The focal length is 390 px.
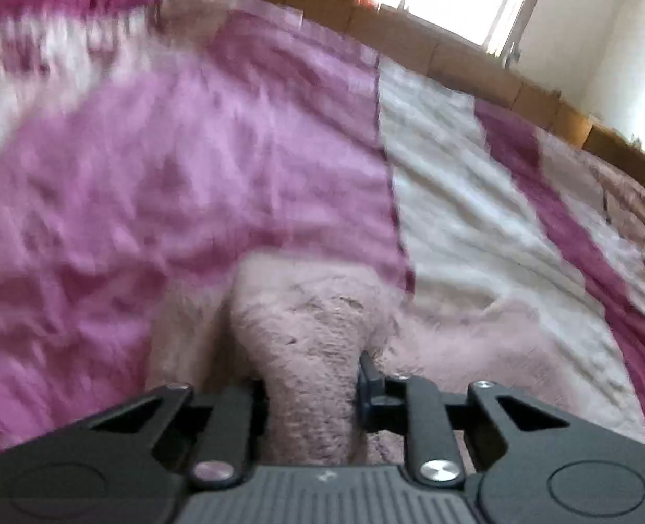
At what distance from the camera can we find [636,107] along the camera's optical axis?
6.327 feet

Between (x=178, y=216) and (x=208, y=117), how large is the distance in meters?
0.238

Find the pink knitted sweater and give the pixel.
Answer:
(305, 339)

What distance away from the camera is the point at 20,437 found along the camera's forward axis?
0.121m

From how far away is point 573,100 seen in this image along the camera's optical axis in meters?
2.503

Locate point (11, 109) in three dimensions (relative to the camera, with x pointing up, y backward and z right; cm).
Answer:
(18.3, -32.4, -37.4)

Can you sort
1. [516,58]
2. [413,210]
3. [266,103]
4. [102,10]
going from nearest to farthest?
1. [413,210]
2. [266,103]
3. [102,10]
4. [516,58]

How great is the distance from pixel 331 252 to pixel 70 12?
0.734m

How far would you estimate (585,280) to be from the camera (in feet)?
1.515

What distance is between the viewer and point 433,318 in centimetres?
28.5

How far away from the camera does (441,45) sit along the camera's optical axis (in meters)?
1.984

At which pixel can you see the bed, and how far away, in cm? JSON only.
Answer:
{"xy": [123, 194], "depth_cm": 29.2}

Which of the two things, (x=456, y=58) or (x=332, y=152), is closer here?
(x=332, y=152)

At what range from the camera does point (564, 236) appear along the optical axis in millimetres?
569

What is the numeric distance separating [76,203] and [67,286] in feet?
0.327

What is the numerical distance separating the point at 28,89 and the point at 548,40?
3.211m

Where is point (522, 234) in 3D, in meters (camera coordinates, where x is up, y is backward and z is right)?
(0.038, -0.493, 0.280)

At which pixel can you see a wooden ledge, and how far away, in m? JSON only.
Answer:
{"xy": [446, 52], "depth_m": 2.007}

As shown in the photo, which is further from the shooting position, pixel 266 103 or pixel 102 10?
pixel 102 10

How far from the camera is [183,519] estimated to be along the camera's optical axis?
0.046 metres
